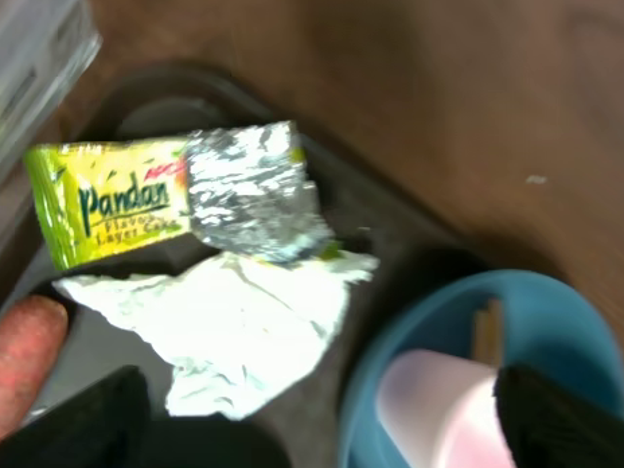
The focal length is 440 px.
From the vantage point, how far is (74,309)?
21.9cm

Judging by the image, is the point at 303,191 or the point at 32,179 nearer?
the point at 32,179

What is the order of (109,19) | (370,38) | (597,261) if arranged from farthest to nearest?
1. (597,261)
2. (370,38)
3. (109,19)

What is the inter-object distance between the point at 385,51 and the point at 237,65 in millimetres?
94

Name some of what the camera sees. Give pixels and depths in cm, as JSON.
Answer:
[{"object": "snack wrapper", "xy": [176, 192], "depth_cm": 22.3}]

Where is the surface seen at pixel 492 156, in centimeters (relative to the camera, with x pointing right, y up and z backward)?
(12.5, 5.4, -30.0)

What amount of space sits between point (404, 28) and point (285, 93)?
9.1cm

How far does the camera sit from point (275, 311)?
9.45 inches

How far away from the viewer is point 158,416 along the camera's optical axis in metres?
0.234

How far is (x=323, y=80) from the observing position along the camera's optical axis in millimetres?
258

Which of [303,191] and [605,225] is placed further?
[605,225]

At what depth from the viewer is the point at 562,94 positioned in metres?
0.317

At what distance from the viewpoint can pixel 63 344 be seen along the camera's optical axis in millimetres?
218

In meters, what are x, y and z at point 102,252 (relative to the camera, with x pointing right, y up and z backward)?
(-0.103, -0.009, -0.215)

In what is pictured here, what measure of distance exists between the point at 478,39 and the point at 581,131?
111 mm

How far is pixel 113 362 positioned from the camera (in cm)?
22.6

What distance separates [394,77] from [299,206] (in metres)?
0.111

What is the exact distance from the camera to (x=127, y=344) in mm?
227
